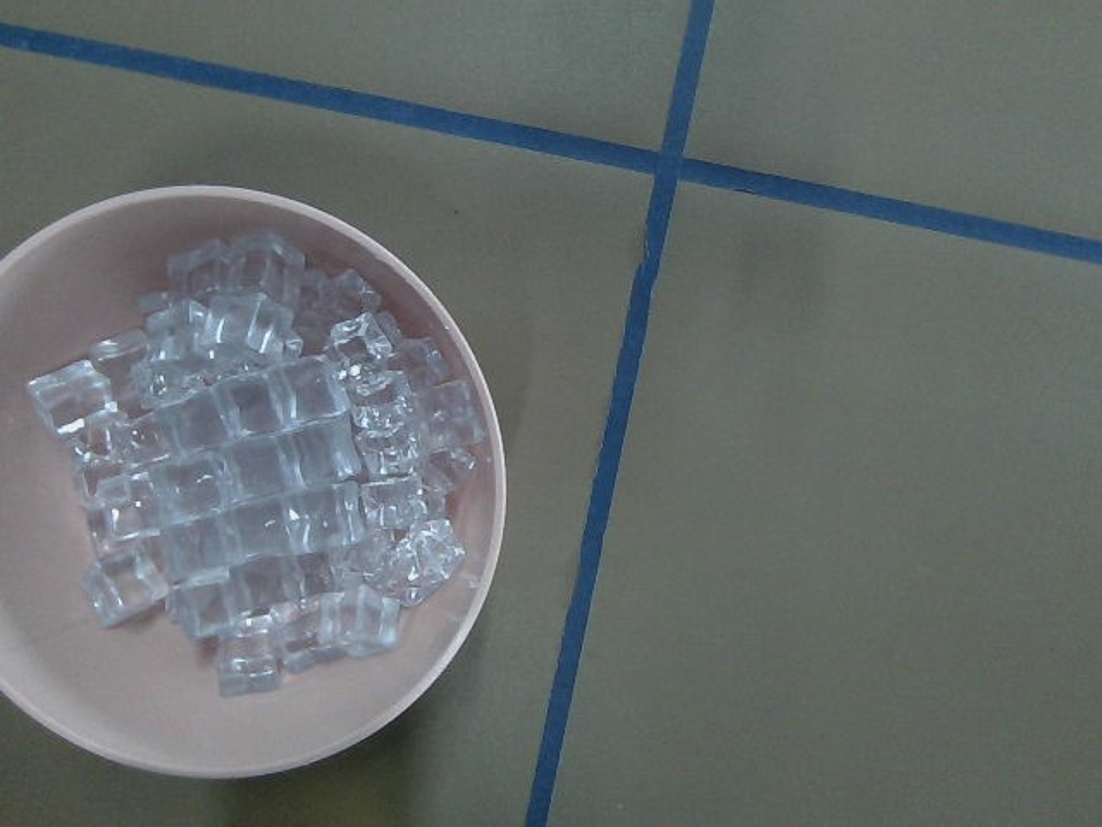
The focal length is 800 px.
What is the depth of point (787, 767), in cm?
37.8
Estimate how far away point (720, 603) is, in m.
0.372
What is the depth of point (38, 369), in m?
0.306
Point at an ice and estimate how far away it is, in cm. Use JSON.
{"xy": [74, 391], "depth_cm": 31.3}
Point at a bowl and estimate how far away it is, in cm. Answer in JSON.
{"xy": [128, 690], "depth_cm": 30.8}
